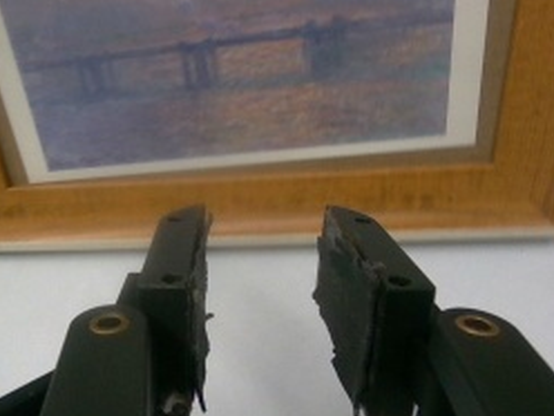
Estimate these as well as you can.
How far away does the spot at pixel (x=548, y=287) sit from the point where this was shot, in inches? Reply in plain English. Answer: Along the camera's viewing axis, the spot at pixel (x=548, y=287) is 7 inches out.
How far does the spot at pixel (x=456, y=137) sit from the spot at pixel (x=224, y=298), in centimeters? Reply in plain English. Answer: A straight line from the spot at pixel (x=224, y=298) to the spot at pixel (x=456, y=137) would be 11 centimeters long.
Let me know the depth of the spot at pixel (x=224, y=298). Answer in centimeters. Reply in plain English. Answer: Measured from the camera, the spot at pixel (x=224, y=298) is 19 centimeters away.
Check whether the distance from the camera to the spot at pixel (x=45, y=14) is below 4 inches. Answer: No.
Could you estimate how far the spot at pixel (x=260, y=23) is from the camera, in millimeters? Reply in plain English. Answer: In camera coordinates, the spot at pixel (x=260, y=23) has a depth of 183 millimeters.
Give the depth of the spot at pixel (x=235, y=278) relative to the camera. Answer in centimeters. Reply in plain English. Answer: The spot at pixel (x=235, y=278) lies at roughly 20 centimeters from the camera.
